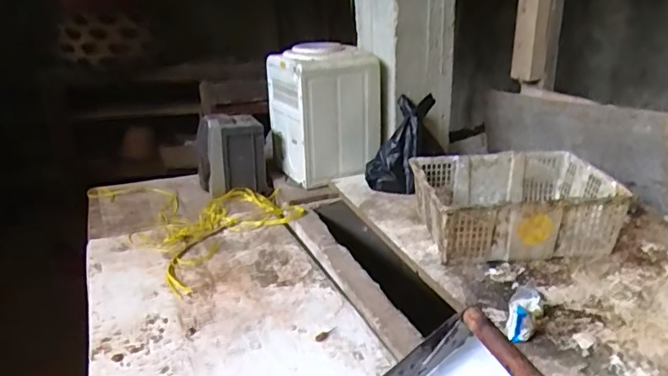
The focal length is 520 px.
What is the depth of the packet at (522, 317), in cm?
100.8
